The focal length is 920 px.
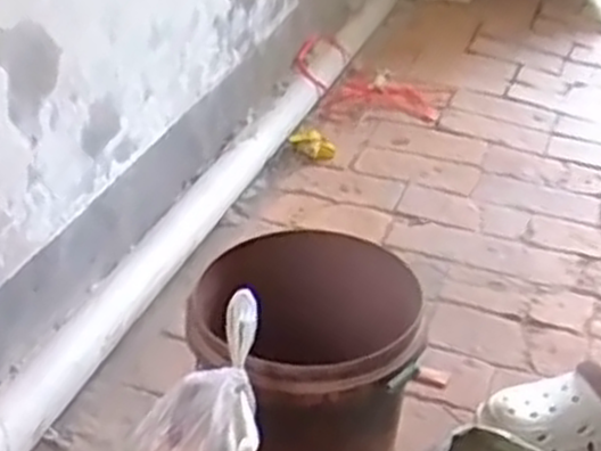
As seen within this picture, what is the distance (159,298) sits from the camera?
1.39 meters

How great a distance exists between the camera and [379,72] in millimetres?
2087

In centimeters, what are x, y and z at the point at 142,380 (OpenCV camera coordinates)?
(-21.6, 21.3, 125.3)

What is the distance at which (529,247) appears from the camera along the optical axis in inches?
63.13

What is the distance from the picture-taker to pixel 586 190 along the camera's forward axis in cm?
180.2

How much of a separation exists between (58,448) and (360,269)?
0.44 metres

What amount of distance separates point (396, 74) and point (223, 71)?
1.975ft

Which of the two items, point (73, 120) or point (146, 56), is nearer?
point (73, 120)

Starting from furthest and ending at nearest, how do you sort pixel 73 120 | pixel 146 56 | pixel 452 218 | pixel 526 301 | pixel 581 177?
pixel 581 177 > pixel 452 218 > pixel 526 301 > pixel 146 56 > pixel 73 120

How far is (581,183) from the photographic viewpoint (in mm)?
1825

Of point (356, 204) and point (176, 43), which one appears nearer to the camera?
point (176, 43)

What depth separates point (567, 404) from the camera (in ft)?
3.65

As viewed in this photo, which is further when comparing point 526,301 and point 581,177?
point 581,177

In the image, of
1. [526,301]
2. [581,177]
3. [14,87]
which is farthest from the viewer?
[581,177]

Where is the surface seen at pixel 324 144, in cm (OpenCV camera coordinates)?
(4.8, -15.9, 180.1)

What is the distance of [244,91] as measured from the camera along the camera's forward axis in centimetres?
171.5

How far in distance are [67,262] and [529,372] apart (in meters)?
0.67

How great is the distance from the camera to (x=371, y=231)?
1591mm

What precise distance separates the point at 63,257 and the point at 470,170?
87.7cm

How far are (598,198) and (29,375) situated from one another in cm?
113.2

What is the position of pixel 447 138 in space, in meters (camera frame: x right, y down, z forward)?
(0.303, -0.178, 1.888)

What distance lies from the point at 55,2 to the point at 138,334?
0.49 metres

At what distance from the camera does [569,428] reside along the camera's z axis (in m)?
1.11
